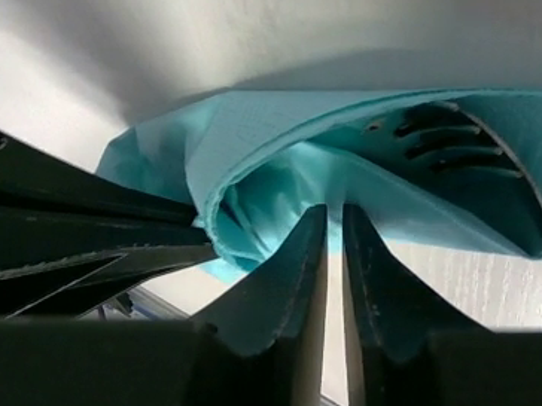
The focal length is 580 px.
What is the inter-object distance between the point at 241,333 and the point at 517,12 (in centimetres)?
6.8

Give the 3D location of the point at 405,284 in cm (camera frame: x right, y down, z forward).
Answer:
(2.2, 1.3, 9.2)

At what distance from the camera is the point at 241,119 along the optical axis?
0.503 ft

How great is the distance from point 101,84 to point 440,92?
14.6 centimetres

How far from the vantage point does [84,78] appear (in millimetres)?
226

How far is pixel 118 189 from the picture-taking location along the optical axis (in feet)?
0.57

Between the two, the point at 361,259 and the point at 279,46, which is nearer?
the point at 361,259

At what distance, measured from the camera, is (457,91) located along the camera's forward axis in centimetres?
11.0

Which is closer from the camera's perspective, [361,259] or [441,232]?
[361,259]

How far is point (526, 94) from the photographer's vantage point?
0.10 meters

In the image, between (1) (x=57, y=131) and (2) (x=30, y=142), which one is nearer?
(1) (x=57, y=131)

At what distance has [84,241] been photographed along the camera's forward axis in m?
0.16

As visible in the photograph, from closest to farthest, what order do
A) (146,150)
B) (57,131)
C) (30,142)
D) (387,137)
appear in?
(387,137), (146,150), (57,131), (30,142)

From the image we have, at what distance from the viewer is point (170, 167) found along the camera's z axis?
0.656 feet

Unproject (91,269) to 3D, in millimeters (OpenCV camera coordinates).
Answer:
(-51, 19, 176)

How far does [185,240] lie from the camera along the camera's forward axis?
18.9 centimetres

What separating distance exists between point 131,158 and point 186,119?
35 mm

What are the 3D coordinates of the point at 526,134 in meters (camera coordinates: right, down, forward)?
(0.050, -0.013, 0.108)

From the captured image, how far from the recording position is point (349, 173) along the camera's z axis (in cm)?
13.9

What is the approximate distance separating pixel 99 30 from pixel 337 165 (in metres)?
0.10

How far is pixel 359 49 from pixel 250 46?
0.03 meters

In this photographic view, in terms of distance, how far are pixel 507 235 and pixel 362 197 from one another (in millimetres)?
36

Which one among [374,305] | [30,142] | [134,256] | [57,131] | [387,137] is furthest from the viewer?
[30,142]
